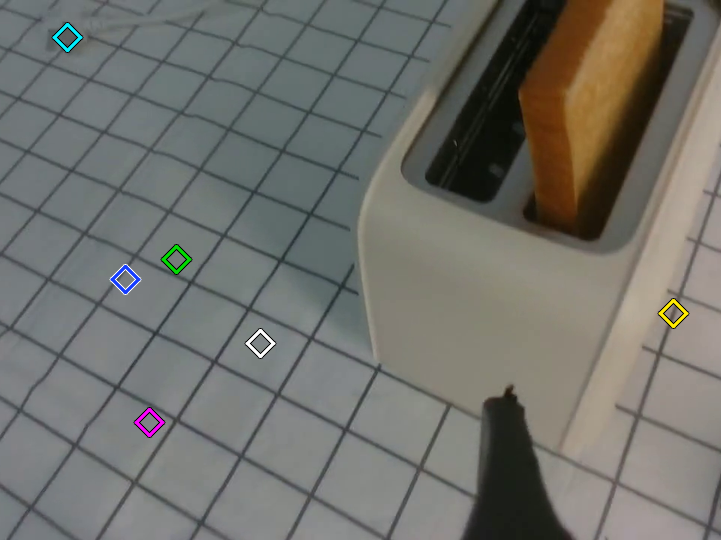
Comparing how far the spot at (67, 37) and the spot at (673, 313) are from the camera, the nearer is the spot at (673, 313).
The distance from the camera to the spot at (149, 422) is 42 cm.
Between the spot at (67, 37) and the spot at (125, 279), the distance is 28 cm.
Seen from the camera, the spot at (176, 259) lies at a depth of 48 cm.
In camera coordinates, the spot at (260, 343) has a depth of 44 cm.
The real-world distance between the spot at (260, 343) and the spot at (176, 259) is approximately 10 cm.
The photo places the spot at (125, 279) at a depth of 48 cm.
